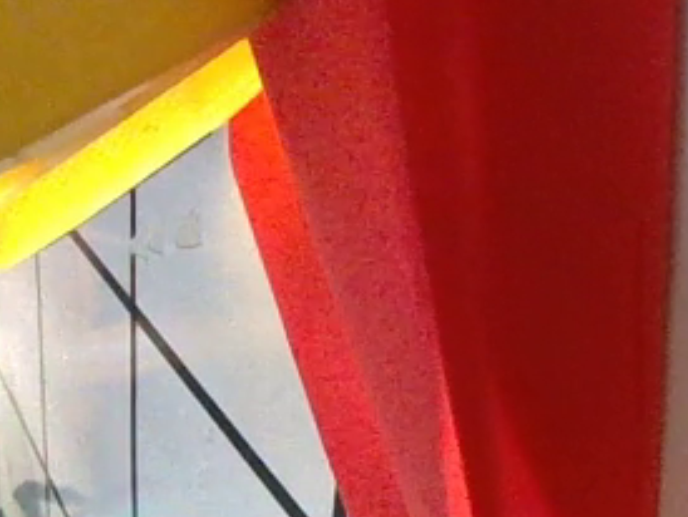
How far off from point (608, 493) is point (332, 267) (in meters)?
0.038

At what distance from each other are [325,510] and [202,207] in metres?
0.062

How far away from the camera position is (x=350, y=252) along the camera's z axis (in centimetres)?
10.1

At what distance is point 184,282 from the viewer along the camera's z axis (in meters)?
0.194

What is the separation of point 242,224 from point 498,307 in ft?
0.270

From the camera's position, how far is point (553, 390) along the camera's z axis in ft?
0.282

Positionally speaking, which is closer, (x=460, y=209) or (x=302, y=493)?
(x=460, y=209)

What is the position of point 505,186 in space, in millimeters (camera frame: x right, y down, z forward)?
(14, -6, 86)

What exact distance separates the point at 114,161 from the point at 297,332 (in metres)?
0.034

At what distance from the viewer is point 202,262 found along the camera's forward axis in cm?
18.4

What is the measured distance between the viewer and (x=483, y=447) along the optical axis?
0.090 m

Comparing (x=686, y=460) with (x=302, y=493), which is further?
(x=302, y=493)

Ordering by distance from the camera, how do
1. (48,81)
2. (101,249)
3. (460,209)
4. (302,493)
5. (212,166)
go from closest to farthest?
(48,81)
(460,209)
(302,493)
(212,166)
(101,249)

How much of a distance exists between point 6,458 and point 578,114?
1.262ft

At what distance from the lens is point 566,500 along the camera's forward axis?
0.284 feet

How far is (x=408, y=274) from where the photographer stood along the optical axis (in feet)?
0.306

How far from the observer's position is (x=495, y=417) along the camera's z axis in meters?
0.090

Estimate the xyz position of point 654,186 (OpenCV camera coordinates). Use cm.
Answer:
(2.5, -0.6, 7.9)

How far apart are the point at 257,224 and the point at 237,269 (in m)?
0.027

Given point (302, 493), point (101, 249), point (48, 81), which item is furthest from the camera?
point (101, 249)

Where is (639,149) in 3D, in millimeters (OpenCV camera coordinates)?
(24, -9, 79)

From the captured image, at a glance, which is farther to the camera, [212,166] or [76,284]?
[76,284]

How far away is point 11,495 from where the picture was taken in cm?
42.5
